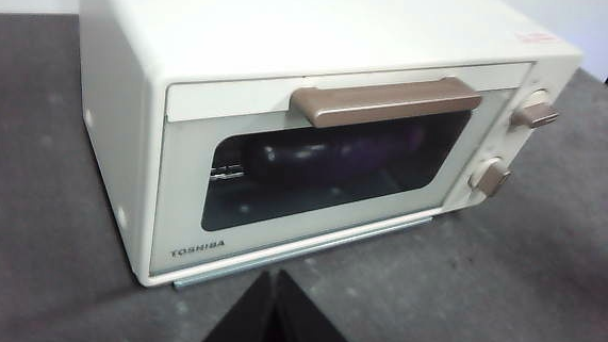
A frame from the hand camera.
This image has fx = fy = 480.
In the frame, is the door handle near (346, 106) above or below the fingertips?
Above
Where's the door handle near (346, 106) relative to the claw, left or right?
Right
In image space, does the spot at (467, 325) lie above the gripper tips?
No
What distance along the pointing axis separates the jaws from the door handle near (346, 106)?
Approx. 6.6 inches
